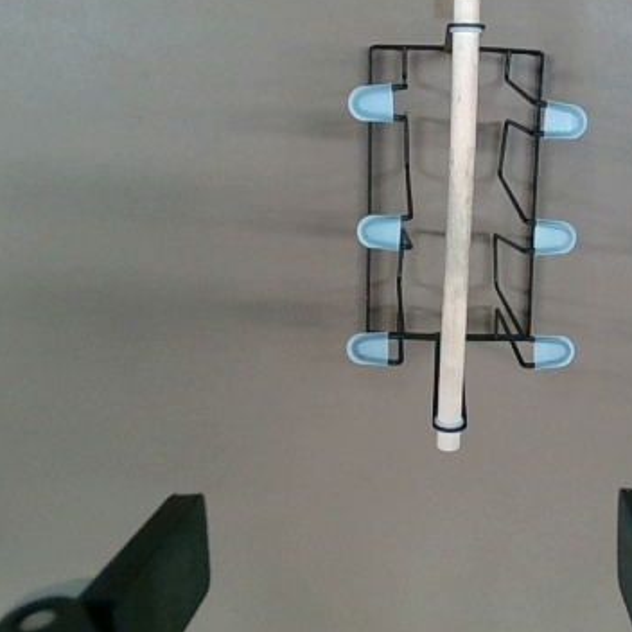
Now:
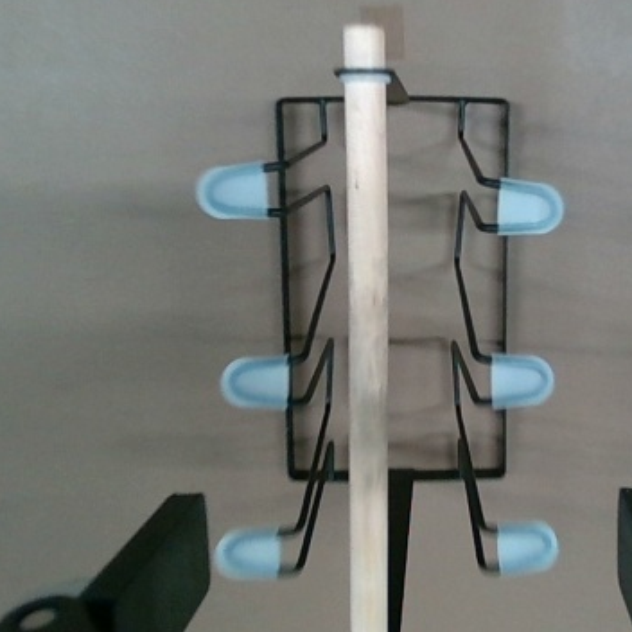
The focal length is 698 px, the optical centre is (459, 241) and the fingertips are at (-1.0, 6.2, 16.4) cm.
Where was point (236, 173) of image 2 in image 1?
[372, 91]
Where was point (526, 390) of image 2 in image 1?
[558, 245]
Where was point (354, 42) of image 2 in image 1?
[462, 4]
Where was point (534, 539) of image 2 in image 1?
[558, 346]
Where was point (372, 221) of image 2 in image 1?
[468, 141]
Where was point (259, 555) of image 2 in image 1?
[376, 351]
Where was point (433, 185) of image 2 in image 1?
[484, 116]
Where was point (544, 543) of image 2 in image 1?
[566, 349]
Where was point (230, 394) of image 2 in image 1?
[361, 238]
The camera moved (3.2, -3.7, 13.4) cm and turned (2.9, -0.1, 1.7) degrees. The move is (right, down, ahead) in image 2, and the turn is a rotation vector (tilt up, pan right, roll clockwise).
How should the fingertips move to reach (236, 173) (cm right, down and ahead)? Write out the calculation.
Same point in image 1: (372, 91)
Lens distortion: small
Corrected for the turn = (372, 91) rotated by (-2.9, 0.1, -1.7) degrees = (370, 130)
Disparity in x = 370 - 236 = 134 px
Pixels from centre = 370 - 459 = -89 px
Depth = (focal length · move right - pixels from centre · move ahead) / disparity = (698 · 3.2 - (-89) · 13.4) / 134 = (2233.6 - (-1192.6)) / 134 = 3426.2 / 134 = 25.6 cm
Right of the camera = (x - centre x) · depth / focal length = (236 - 459) · 25.6 / 698 = -8.2 cm
Down from the camera = (y - centre y) · depth / focal length = (173 - 241) · 25.6 / 698 = -2.5 cm
Offset = (right, down, depth) - fingertips = (-8.2, -2.5, 25.6) - (-1.0, 6.2, 16.4) = (-7.2, -8.7, 9.2) cm
Would the fingertips close on that exact spot? no
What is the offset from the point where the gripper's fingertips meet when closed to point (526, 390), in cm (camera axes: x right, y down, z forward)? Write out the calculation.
Same point in image 1: (558, 245)
Lens distortion: small
Corrected for the turn = (558, 245) rotated by (-2.9, 0.1, -1.7) degrees = (560, 277)
Disparity in y = 277 - 390 = -113 px
Pixels from centre = 277 - 241 = 36 px
Depth = (focal length · move down - pixels from centre · move ahead) / disparity = (698 · (-3.7) - 36 · 13.4) / (-113) = (-2582.6 - 482.4) / (-113) = -3065 / (-113) = 27.1 cm
Right of the camera = (x - centre x) · depth / focal length = (526 - 459) · 27.1 / 698 = 2.6 cm
Down from the camera = (y - centre y) · depth / focal length = (390 - 241) · 27.1 / 698 = 5.8 cm
Offset = (right, down, depth) - fingertips = (2.6, 5.8, 27.1) - (-1.0, 6.2, 16.4) = (3.6, -0.4, 10.7) cm
Would the fingertips close on that exact spot? no
